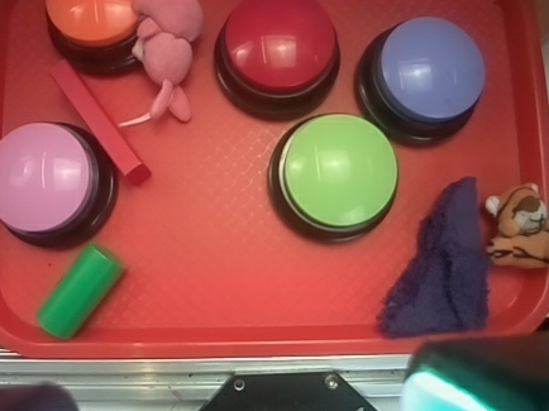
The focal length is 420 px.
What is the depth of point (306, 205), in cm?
26.4
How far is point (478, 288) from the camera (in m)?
0.28
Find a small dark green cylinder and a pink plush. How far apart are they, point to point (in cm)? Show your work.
Small dark green cylinder: at (81, 290), depth ≈ 26.6 cm
Pink plush: at (168, 37), depth ≈ 27.2 cm
Offset in the image plane ≈ 17.6 cm
Depth offset = 27.2 - 26.6 = 0.6 cm
Distance = sqrt(offset in the image plane^2 + depth offset^2) = sqrt(17.6^2 + 0.6^2) = 17.6 cm
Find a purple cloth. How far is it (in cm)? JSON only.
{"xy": [439, 268], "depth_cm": 28.0}
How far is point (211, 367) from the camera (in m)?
0.28
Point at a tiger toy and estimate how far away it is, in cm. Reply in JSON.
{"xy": [528, 228], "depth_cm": 27.9}
